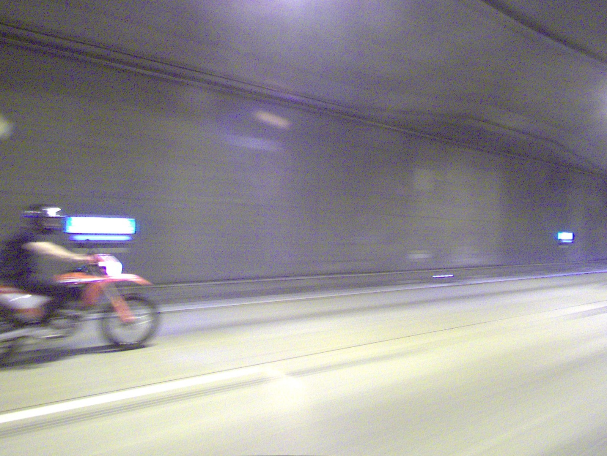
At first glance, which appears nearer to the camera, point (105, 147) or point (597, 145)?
point (105, 147)

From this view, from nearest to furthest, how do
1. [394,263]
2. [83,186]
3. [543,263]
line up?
1. [83,186]
2. [394,263]
3. [543,263]

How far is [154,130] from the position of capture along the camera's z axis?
27.2ft

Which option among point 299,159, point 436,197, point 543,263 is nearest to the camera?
point 299,159

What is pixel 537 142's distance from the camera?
17.9 meters

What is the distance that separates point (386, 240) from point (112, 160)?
850 centimetres

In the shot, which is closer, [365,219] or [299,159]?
[299,159]

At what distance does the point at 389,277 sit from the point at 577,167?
616 inches

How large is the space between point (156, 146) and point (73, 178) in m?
1.83

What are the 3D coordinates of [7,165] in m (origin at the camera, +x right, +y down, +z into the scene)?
(-5.64, -1.14, 6.84)

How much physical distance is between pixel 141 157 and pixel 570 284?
41.6 ft

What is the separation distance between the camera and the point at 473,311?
7.38 m

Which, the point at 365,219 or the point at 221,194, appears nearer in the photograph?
the point at 221,194

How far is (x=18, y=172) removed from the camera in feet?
22.7

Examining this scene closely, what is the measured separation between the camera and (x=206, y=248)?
9.08 m

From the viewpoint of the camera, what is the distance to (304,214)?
10625 mm

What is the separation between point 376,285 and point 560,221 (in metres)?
14.3

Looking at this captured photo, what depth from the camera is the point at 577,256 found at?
20931 millimetres

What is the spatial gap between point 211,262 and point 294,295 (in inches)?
87.4

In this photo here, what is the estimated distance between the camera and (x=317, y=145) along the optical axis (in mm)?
10823

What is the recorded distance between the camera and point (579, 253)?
21049mm

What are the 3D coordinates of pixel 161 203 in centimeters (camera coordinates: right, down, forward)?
(-326, -53, 839)

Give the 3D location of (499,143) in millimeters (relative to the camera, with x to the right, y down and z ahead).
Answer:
(8183, -3378, 16079)
